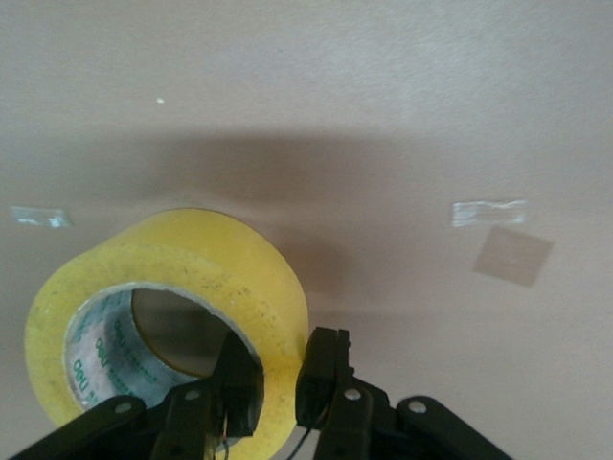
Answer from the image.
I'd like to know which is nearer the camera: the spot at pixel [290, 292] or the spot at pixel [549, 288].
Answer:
That's the spot at pixel [290, 292].
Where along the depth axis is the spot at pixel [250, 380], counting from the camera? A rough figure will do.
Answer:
The spot at pixel [250, 380] sits about 0.11 meters away.
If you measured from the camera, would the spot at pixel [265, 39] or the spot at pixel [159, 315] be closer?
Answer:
The spot at pixel [265, 39] is closer.
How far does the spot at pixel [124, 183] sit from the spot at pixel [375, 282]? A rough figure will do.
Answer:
It's about 0.13 meters.
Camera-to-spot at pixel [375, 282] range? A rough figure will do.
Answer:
0.18 meters or so.
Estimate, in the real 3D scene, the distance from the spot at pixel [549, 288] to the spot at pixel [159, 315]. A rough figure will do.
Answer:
0.19 meters or so.
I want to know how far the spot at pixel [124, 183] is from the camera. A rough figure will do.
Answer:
0.17 meters.
